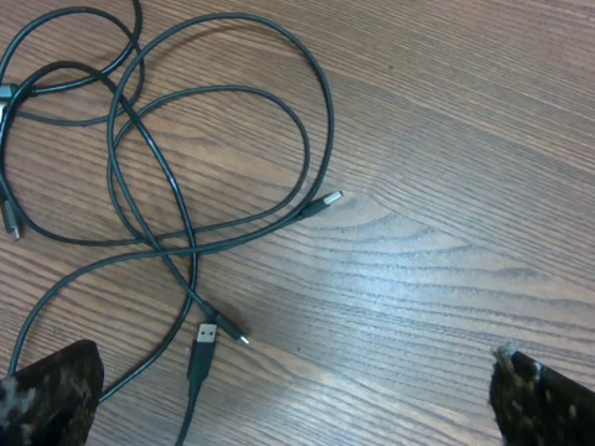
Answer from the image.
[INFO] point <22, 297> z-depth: 277 millimeters.
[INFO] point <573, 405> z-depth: 68 millimeters.
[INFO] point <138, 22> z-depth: 310 millimeters.
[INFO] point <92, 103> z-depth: 301 millimeters.
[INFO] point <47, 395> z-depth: 76 millimeters.
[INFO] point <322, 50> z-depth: 320 millimeters.
